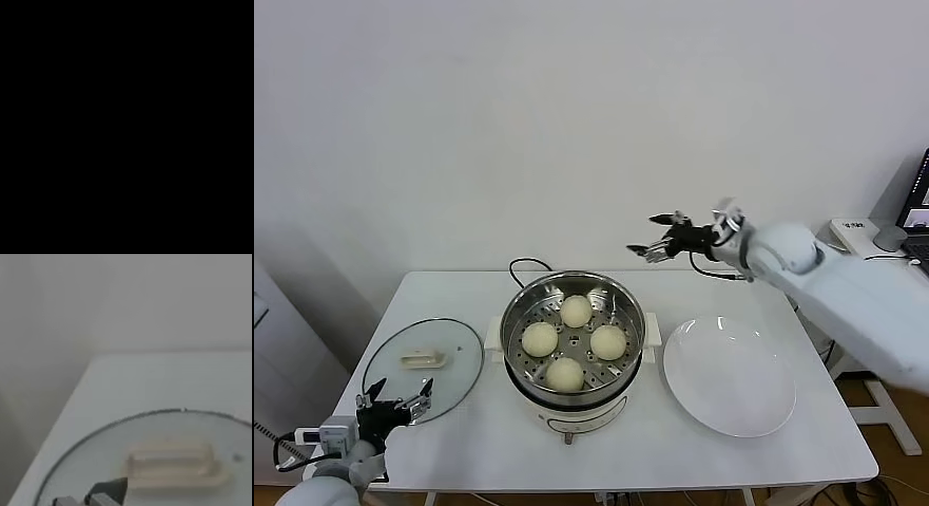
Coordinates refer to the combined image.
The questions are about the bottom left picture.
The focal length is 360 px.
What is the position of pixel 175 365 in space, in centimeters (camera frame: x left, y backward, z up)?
(-8.4, -60.6, 2.4)

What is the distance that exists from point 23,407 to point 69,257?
1.047 ft

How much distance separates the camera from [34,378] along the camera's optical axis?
2.383 ft

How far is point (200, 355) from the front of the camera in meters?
0.62

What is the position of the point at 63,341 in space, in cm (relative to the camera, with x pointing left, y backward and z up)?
(10.9, -67.8, 6.8)

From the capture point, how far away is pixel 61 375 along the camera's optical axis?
71.4 cm

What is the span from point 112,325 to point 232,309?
0.21m

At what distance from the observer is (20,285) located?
2.098ft

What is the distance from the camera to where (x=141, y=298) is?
61.3 cm

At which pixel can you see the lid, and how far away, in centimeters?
(171,465), 35.2 centimeters

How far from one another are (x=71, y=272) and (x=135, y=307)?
11.3 cm

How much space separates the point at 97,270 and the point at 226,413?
12.37 inches

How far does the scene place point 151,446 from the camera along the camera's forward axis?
355 mm

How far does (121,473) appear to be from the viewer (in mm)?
360

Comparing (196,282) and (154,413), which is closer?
(154,413)

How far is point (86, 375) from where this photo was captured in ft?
2.04

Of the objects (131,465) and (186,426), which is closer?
(131,465)

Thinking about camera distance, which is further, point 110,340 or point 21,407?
point 21,407
